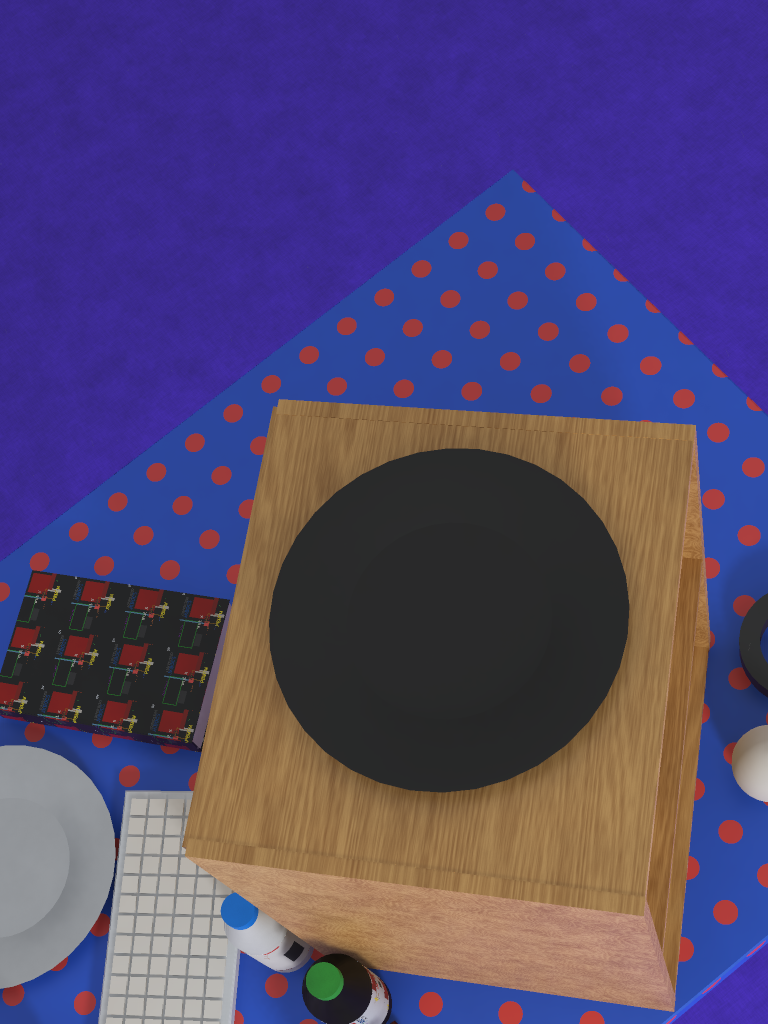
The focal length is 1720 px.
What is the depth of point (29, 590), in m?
1.789
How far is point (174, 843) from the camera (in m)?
1.668
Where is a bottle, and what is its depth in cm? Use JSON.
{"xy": [345, 992], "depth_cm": 146.5}
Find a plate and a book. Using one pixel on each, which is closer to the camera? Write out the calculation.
Plate: pixel (449, 620), depth: about 120.9 cm
Book: pixel (114, 660), depth: about 173.8 cm
Comparison: 120.9 < 173.8
Closer to the camera: plate
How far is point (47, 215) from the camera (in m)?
3.127
